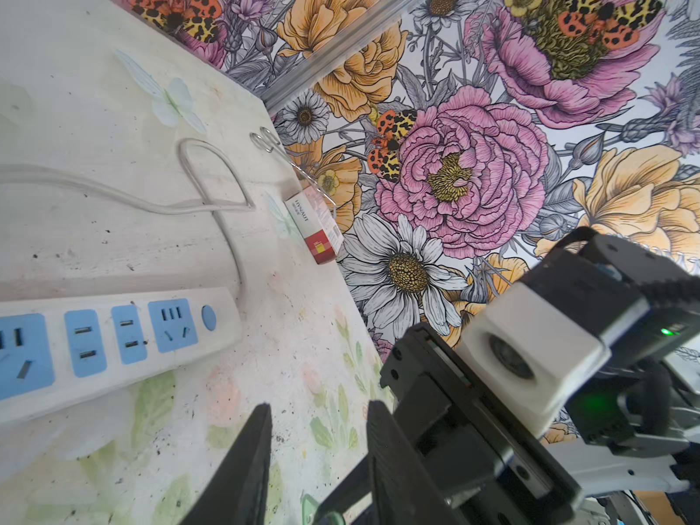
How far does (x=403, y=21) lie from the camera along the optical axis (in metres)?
0.653

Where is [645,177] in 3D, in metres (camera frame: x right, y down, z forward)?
(0.564, -0.154, 0.618)

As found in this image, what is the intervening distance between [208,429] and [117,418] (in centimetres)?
7.2

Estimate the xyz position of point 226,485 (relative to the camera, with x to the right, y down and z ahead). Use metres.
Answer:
(-0.026, 0.044, 0.061)

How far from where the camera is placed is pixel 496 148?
2.175 ft

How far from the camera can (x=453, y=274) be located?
735 mm

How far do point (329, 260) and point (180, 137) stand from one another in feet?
1.060

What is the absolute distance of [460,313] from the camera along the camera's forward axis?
74.6 centimetres

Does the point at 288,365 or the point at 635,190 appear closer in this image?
the point at 288,365

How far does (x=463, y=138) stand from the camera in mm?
675

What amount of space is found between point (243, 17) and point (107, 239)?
1.551 ft

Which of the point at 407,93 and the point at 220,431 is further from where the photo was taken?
the point at 407,93

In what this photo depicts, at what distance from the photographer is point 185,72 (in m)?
0.404

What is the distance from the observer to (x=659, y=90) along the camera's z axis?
584 mm

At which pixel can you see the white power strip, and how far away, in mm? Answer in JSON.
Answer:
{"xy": [71, 345], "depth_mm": 145}

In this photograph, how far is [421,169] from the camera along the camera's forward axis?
708 mm

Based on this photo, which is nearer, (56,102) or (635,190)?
(56,102)

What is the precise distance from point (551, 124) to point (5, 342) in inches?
32.12
